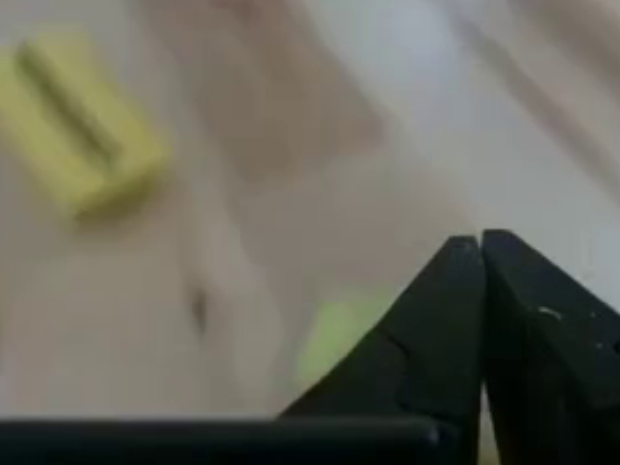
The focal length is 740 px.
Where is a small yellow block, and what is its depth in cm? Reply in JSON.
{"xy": [88, 147], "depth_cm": 14.6}
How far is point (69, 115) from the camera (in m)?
0.151
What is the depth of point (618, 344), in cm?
7.0
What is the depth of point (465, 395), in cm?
6.2
